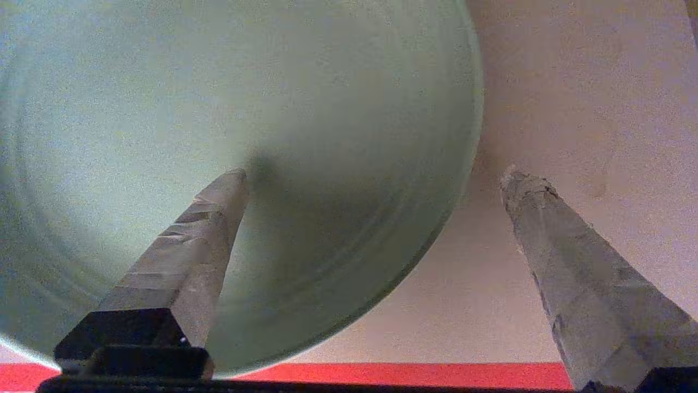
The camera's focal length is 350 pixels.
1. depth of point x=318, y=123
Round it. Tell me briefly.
Estimated at 15 cm.
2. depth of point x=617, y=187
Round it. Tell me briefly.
Estimated at 14 cm.
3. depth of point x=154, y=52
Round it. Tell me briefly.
Estimated at 15 cm.
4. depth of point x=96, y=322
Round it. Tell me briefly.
Estimated at 7 cm.
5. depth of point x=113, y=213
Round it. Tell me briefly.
Estimated at 14 cm.
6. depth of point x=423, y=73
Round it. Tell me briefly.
Estimated at 14 cm.
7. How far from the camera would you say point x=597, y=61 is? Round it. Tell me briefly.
Maybe 15 cm.
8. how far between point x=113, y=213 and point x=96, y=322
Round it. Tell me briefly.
It comes to 8 cm.
